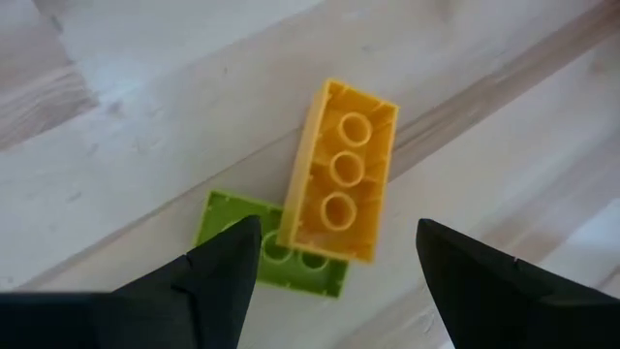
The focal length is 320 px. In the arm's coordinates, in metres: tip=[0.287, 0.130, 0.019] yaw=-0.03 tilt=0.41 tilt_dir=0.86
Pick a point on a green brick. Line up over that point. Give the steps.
Green brick: pixel (297, 270)
Spot straight below the gripper: (336, 226)
Gap right in the image ≈ -0.009 m
Gap up in the image ≈ -0.022 m
Image right, in the arm's axes = (cos(yaw), sin(yaw)) = (cos(-0.03), sin(-0.03)) = (1.000, -0.030)
Image up, in the arm's axes = (-sin(yaw), cos(yaw)) = (0.030, 1.000)
Move = gap right × image right + gap up × image up = -0.009 × (1.000, -0.030) + (-0.022) × (0.030, 1.000) = (-0.010, -0.022) m
New position = tip + move = (0.287, 0.130) + (-0.010, -0.022) = (0.277, 0.108) m
Length of the move = √((-0.010)² + (-0.022)²) = 0.024 m
Lined up before the move (within 0.02 m)? 0.024 ≥ 0.02, so no
